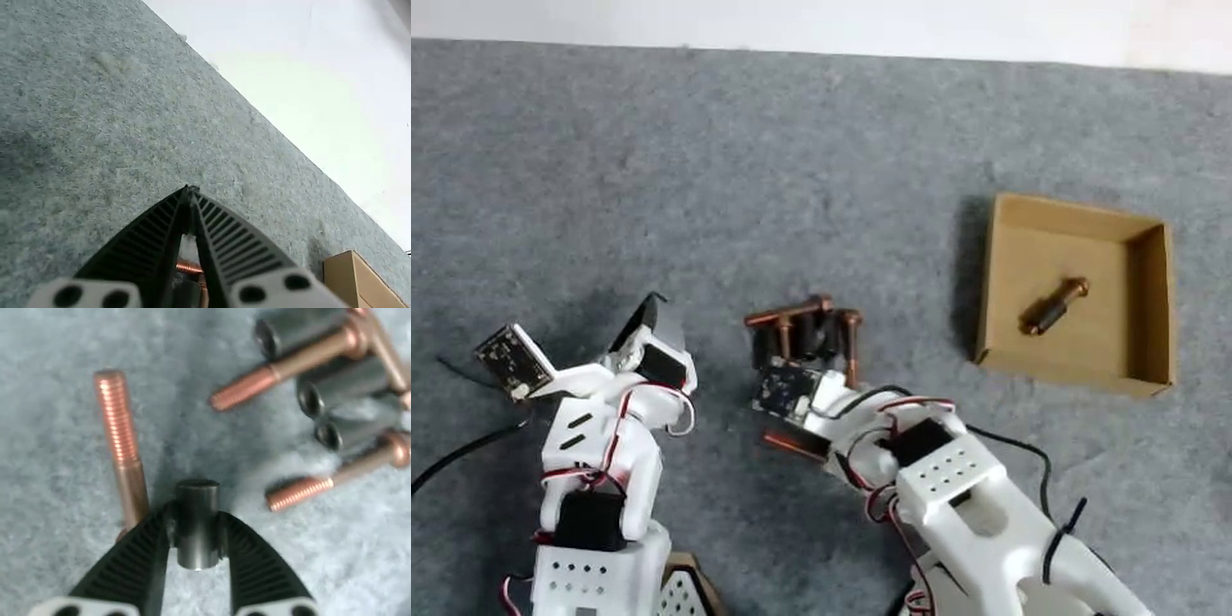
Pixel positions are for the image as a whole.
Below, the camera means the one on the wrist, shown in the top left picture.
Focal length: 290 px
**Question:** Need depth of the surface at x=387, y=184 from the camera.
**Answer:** Looks like 22.0 inches.

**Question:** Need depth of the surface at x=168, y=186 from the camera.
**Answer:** Looks like 10.2 inches.

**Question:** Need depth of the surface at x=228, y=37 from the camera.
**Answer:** Looks like 16.7 inches.

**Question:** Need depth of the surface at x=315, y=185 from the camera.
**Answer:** Looks like 19.6 inches.

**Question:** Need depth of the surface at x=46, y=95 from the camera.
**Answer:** Looks like 8.8 inches.

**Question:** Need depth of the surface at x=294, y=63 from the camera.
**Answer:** Looks like 17.1 inches.

